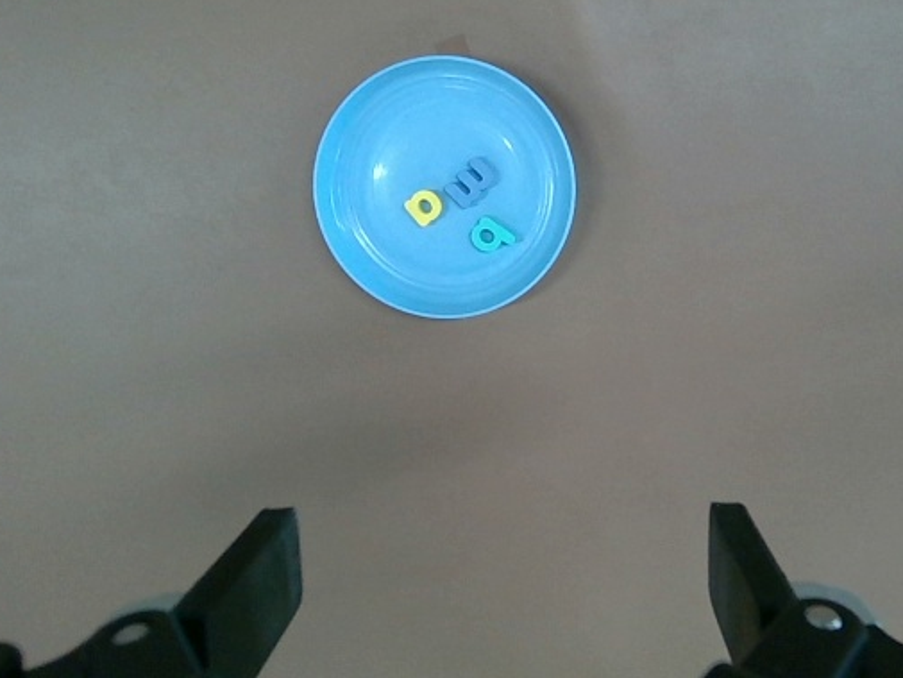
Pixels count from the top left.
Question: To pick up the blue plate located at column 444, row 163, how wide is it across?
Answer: about 197 mm

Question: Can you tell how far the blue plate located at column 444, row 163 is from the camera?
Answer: about 538 mm

